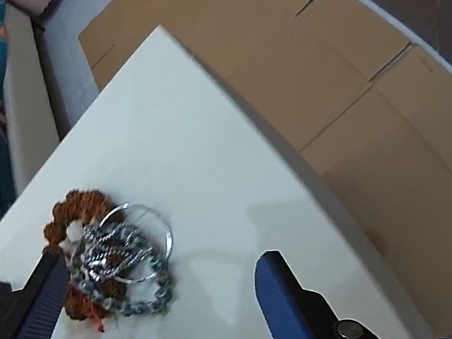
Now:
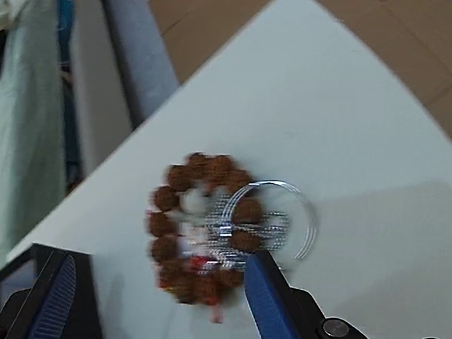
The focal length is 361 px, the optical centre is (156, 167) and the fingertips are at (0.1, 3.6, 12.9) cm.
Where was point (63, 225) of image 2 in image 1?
out of view
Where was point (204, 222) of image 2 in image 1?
[82, 249]
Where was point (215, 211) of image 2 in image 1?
[88, 239]
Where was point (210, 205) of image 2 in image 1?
[85, 234]
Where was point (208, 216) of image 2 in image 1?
[84, 244]
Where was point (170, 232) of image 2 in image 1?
[64, 259]
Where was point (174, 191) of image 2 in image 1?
[60, 224]
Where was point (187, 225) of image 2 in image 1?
[73, 253]
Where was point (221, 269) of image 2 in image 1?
[96, 289]
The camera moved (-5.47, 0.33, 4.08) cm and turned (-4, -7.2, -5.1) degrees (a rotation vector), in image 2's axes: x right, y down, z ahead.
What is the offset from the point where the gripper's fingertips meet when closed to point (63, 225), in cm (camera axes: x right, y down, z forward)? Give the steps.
Same point in image 1: out of view, so can't triangulate
Depth ~ 35.6 cm
Right of the camera ~ -9.5 cm
Down from the camera ~ 5.9 cm
Offset = (right, down, depth) - fingertips = (-9.5, 5.9, 35.6) - (0.1, 3.6, 12.9) = (-9.6, 2.3, 22.7) cm
Would the fingertips close on that exact spot? no
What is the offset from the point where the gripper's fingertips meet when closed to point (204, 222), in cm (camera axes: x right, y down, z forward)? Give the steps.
Same point in image 1: (82, 249)
Lens distortion: small
With the camera's turn undone = (82, 249) rotated by (4, 7.2, 5.1) degrees = (123, 217)
Disparity in x = 123 - 204 = -81 px
Pixels from centre = 123 - 156 = -33 px
Depth = (focal length * move right - pixels from centre * move ahead) / disparity = (361 * (-5.47) - (-33) * 4.08) / (-81) = (-1974.67 - (-134.64)) / (-81) = -1840.03 / (-81) = 22.7 cm
Right of the camera = (x - centre x) * depth / focal length = (204 - 156) * 22.7 / 361 = 3.0 cm
Down from the camera = (y - centre y) * depth / focal length = (222 - 167) * 22.7 / 361 = 3.5 cm
Offset = (right, down, depth) - fingertips = (3.0, 3.5, 22.7) - (0.1, 3.6, 12.9) = (2.9, -0.1, 9.8) cm
Would the fingertips close on that exact spot? no
